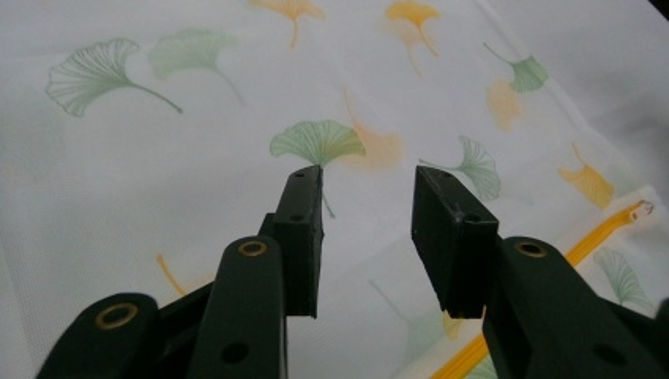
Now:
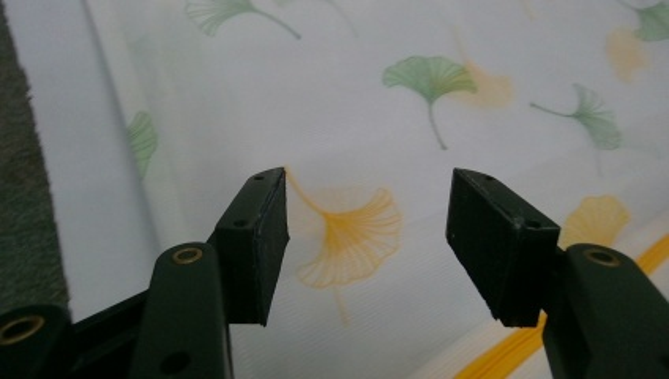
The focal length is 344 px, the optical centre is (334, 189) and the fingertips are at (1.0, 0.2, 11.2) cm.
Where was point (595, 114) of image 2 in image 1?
[479, 164]
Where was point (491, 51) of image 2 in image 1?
[380, 110]
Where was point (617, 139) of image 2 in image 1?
[498, 188]
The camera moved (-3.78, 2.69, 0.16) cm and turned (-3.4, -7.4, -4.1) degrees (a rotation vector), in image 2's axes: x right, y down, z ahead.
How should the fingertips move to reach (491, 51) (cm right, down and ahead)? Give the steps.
Same point in image 1: (380, 110)
Lens distortion: small
Without the rotation = (380, 110) rotated by (3.4, 7.4, 4.1) degrees = (434, 91)
Parallax in x = 434 - 491 = -57 px
Pixels from centre = 434 - 334 = 100 px
Depth = (focal length * move right - pixels from centre * move ahead) / parallax = (344 * (-3.78) - 100 * 0.16) / (-57) = (-1300.32 - 16) / (-57) = -1316.32 / (-57) = 23.1 cm
Right of the camera = (x - centre x) * depth / focal length = (491 - 334) * 23.1 / 344 = 10.5 cm
Down from the camera = (y - centre y) * depth / focal length = (51 - 189) * 23.1 / 344 = -9.3 cm
Offset = (right, down, depth) - fingertips = (10.5, -9.3, 23.1) - (1.0, 0.2, 11.2) = (9.5, -9.5, 11.9) cm
Between the fingers? no
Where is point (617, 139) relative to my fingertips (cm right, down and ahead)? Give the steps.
Same point in image 1: (498, 188)
Lens distortion: small
Without the rotation = (498, 188) rotated by (3.4, 7.4, 4.1) degrees = (557, 181)
Parallax in x = 557 - 617 = -60 px
Pixels from centre = 557 - 334 = 223 px
Depth = (focal length * move right - pixels from centre * move ahead) / parallax = (344 * (-3.78) - 223 * 0.16) / (-60) = (-1300.32 - 35.68) / (-60) = -1336 / (-60) = 22.3 cm
Right of the camera ~ 18.6 cm
Down from the camera ~ -3.3 cm
Offset = (right, down, depth) - fingertips = (18.6, -3.3, 22.3) - (1.0, 0.2, 11.2) = (17.6, -3.5, 11.1) cm
Between the fingers? no
